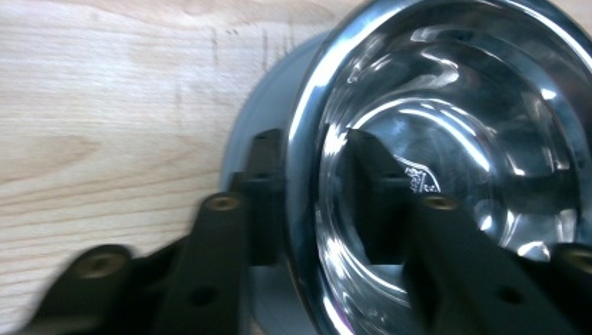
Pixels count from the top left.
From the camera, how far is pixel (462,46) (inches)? About 4.1 in.
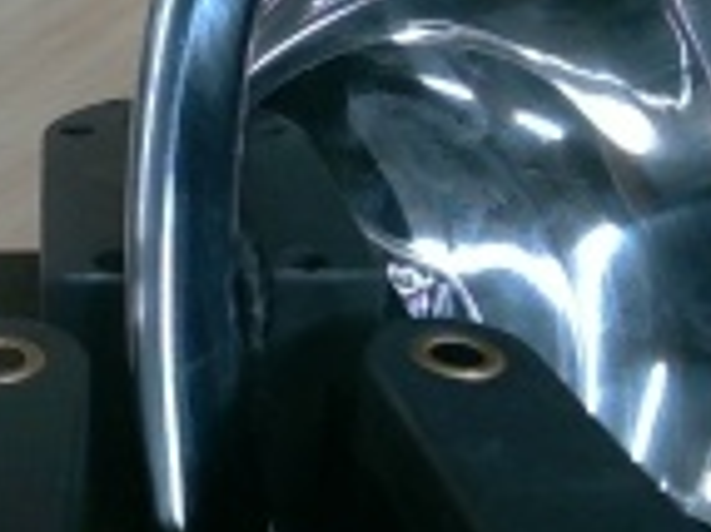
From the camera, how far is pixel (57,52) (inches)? About 6.3 in.
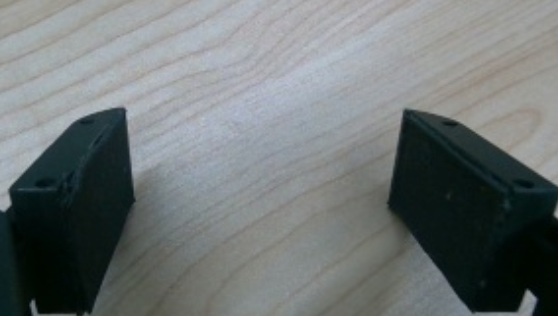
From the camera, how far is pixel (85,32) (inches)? About 4.7 in.
